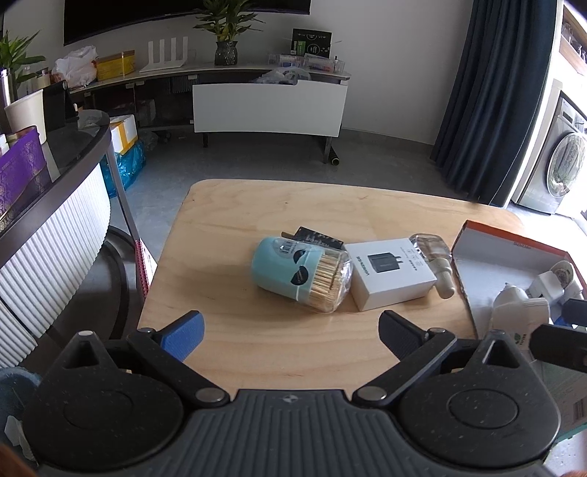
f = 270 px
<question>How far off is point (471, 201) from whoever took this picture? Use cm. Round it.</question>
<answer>114 cm</answer>
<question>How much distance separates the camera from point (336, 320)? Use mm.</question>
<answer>212 mm</answer>
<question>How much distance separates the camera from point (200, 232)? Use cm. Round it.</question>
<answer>27 cm</answer>
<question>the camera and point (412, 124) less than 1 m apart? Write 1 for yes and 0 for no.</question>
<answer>0</answer>
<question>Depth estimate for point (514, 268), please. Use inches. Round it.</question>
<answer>11 in</answer>
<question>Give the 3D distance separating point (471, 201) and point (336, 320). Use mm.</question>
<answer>1308 mm</answer>
